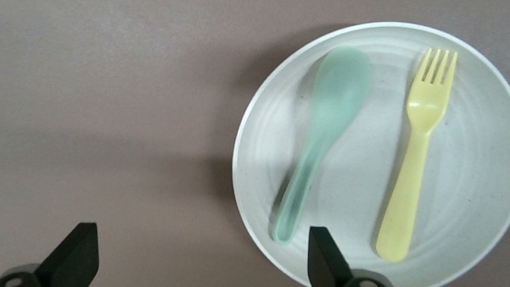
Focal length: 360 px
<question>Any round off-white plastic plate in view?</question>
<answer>yes</answer>
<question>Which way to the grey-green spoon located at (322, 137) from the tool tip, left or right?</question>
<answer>right</answer>
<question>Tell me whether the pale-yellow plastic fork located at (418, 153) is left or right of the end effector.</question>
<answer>right</answer>
